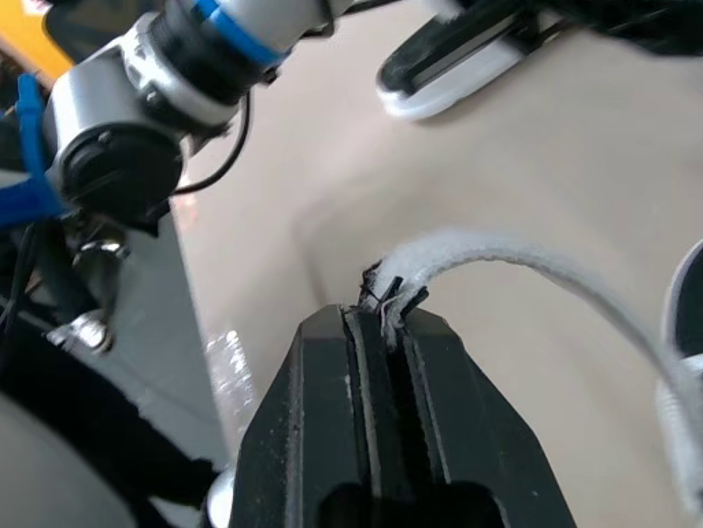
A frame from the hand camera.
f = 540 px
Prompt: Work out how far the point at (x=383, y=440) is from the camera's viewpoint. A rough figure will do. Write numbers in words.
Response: six centimetres

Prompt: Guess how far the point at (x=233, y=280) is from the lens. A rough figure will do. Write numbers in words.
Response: thirty-eight centimetres

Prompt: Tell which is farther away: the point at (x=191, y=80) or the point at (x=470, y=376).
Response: the point at (x=191, y=80)

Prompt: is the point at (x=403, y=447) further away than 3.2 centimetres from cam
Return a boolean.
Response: true

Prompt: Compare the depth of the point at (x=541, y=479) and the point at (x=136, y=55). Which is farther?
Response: the point at (x=136, y=55)

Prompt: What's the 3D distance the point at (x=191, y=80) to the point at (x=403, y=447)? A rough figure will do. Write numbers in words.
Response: twenty-four centimetres

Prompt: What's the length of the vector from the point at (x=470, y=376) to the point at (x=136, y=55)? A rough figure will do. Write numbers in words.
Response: twenty-five centimetres

